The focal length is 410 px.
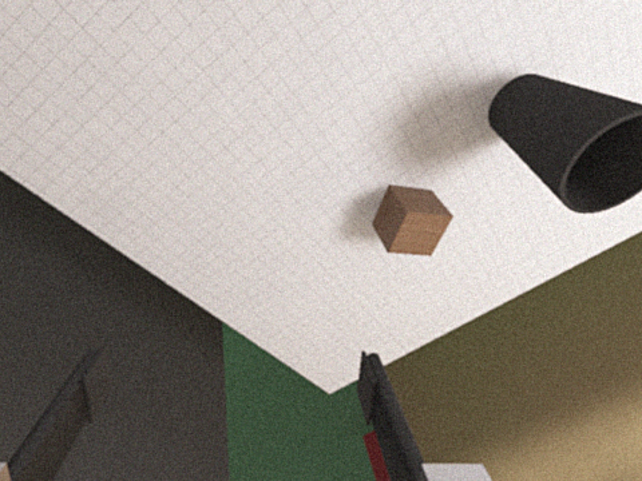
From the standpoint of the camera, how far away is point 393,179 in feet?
1.138

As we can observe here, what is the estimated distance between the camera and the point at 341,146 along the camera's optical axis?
1.036ft

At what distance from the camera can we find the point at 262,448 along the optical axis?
2.065m

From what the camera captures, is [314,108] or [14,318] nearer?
[314,108]

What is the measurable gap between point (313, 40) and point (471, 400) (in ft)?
2.155

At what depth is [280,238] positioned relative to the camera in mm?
358

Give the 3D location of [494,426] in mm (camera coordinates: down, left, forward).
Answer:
(296, -271, 677)

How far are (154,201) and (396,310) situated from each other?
0.926ft

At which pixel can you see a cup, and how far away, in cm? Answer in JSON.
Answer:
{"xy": [573, 122], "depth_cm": 25.2}

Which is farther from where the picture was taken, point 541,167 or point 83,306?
point 83,306

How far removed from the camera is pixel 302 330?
0.446m

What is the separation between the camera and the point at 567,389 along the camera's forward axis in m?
0.657

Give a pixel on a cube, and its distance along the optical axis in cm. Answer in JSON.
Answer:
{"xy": [411, 221], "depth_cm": 32.4}

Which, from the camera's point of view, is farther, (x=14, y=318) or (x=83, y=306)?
(x=83, y=306)

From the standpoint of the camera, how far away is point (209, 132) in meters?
0.284

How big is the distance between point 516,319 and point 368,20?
0.649 m

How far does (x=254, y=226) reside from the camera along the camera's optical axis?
13.54 inches

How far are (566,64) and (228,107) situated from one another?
0.818 feet

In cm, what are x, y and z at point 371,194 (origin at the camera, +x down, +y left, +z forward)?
(-3.9, -4.1, 35.1)
